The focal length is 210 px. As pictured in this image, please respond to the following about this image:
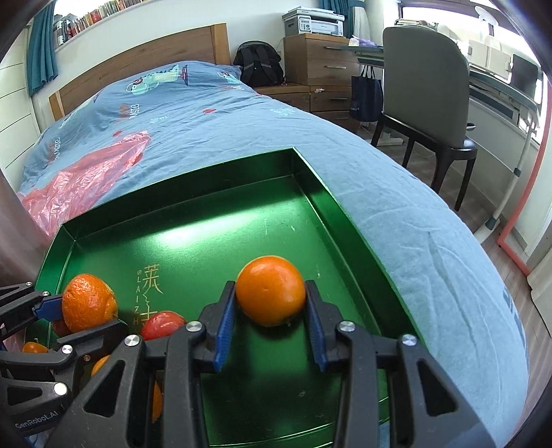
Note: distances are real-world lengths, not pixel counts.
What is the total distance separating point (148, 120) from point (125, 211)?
598 millimetres

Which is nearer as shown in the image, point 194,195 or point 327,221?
point 327,221

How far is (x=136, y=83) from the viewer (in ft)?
2.596

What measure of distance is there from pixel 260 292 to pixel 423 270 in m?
0.114

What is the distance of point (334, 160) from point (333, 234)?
119 mm

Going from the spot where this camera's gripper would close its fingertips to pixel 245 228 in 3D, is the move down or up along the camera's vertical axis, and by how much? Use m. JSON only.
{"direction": "up", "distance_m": 0.039}

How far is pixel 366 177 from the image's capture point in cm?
19.8

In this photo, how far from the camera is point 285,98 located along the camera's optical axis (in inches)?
49.08

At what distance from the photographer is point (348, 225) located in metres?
0.127

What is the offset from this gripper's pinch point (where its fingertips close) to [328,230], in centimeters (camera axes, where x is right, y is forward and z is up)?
(4.4, 2.9, 3.7)

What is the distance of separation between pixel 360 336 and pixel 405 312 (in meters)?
0.034

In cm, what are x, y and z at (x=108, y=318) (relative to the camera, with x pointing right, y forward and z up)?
(-9.7, 9.3, -5.3)

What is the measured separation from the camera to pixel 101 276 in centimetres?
15.0

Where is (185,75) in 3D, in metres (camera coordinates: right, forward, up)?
(-0.461, 0.868, 0.858)

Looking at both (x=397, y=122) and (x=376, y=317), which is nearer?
(x=376, y=317)

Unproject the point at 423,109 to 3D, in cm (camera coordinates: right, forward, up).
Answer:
(58.3, 54.4, 46.4)

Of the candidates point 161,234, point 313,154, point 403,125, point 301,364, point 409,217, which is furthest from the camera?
point 403,125

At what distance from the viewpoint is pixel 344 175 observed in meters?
0.204

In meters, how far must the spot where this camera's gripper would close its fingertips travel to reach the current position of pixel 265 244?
0.040

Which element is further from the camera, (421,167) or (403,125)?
(421,167)

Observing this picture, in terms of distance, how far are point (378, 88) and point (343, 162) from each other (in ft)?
4.624

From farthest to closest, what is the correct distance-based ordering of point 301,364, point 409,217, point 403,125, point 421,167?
point 421,167 → point 403,125 → point 409,217 → point 301,364

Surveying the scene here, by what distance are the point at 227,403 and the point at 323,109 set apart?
1667mm

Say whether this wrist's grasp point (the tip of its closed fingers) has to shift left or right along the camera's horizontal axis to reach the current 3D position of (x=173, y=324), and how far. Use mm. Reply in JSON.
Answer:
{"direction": "left", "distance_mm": 50}

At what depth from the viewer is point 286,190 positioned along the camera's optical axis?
199mm

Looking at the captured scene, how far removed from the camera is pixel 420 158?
4.206 feet

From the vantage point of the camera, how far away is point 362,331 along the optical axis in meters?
0.072
